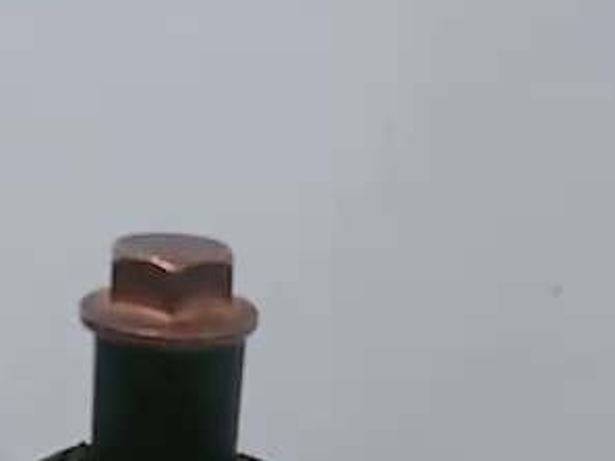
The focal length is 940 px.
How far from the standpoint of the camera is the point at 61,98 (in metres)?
0.36

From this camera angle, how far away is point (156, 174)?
0.37 meters

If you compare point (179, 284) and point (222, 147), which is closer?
point (179, 284)

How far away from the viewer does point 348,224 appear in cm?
37.1

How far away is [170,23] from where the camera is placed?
35.2 cm

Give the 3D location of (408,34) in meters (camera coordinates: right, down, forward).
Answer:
(0.036, -0.071, 0.349)

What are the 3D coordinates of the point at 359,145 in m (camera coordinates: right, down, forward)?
(0.019, -0.032, 0.362)

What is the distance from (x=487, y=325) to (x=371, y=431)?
65 millimetres

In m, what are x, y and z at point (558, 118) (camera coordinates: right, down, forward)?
(0.090, -0.040, 0.357)

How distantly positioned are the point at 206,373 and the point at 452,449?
30.4 cm

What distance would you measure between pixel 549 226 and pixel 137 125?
161mm

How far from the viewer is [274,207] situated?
37.0cm

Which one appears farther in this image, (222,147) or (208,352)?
(222,147)

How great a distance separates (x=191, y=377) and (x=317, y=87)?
258 mm

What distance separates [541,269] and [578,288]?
16 millimetres

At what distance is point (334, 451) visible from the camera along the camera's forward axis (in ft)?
1.30

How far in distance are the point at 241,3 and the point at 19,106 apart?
0.10 m

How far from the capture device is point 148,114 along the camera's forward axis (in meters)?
0.36

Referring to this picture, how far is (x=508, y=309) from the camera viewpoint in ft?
1.24

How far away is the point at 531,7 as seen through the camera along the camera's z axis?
345 millimetres

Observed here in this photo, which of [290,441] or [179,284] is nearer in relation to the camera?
[179,284]
